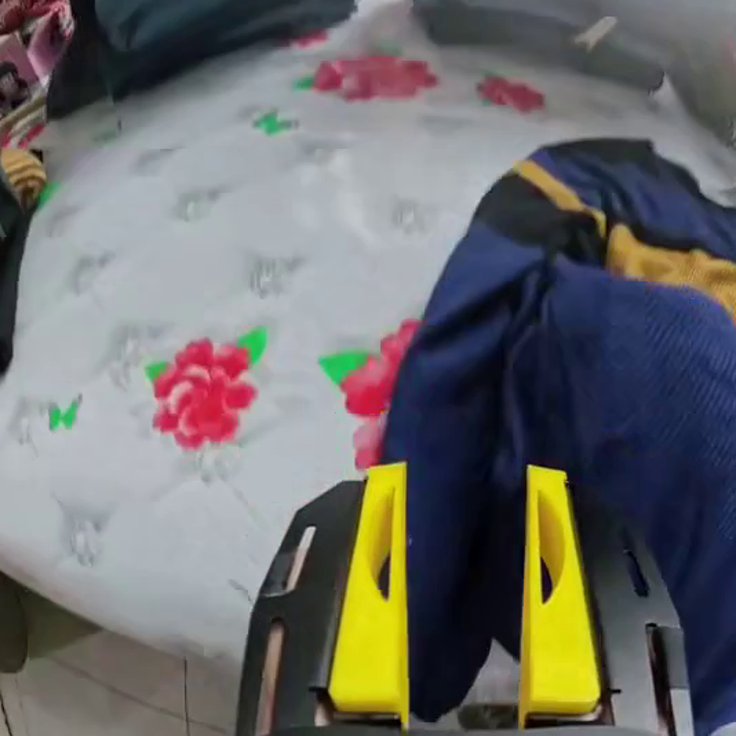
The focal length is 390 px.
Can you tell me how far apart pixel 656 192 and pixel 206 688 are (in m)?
1.651

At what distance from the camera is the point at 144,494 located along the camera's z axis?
27.4cm

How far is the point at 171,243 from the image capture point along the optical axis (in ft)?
1.229

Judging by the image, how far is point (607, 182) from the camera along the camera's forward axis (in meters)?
0.367

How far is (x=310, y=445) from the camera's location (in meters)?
0.277

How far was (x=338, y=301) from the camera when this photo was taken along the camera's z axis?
0.325m

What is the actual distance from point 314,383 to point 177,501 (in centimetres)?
13.6

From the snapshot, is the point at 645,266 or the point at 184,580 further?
the point at 645,266

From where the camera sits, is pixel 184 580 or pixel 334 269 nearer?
pixel 184 580

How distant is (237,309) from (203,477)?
13.9cm

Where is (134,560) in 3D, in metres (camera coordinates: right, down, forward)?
(-0.190, 0.130, 0.254)

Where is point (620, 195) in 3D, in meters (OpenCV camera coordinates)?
(0.260, -0.211, 0.359)

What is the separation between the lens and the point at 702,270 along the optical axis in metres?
0.314

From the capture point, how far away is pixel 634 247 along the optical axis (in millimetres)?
323

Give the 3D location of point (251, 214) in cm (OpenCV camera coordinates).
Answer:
(-11.8, -15.2, 37.6)

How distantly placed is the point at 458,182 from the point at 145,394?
0.343 m

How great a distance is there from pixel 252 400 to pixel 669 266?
0.405 metres

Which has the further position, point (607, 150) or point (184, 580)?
point (607, 150)

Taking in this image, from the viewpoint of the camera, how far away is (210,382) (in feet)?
1.009

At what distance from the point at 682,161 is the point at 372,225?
0.469 m

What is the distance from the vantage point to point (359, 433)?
0.914 feet
